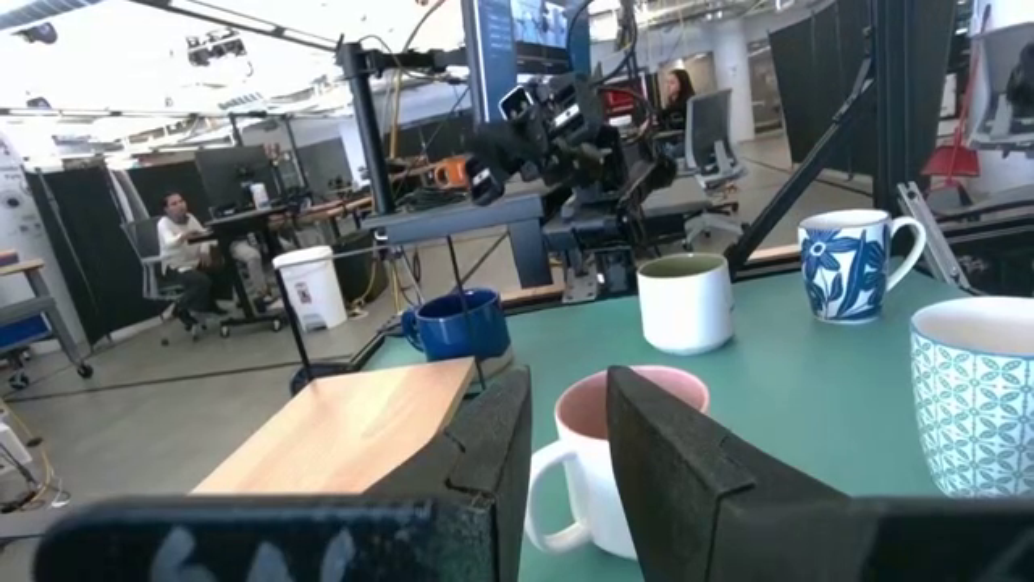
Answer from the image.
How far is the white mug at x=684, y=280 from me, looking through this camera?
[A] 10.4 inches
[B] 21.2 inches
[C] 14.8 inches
[B]
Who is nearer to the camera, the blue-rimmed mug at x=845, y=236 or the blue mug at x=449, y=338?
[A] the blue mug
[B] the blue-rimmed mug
[B]
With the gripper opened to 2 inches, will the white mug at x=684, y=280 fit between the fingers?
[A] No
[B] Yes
[A]
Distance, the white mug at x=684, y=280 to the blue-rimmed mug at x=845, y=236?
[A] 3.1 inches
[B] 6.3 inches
[B]
